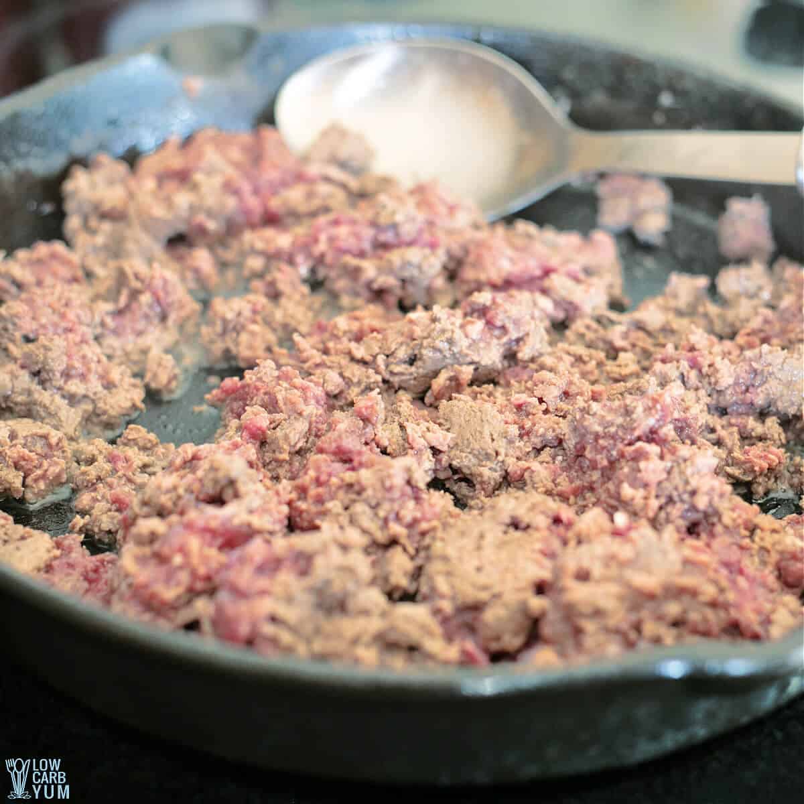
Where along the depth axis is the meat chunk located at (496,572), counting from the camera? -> around 33 centimetres
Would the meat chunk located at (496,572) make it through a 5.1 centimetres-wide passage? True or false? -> true
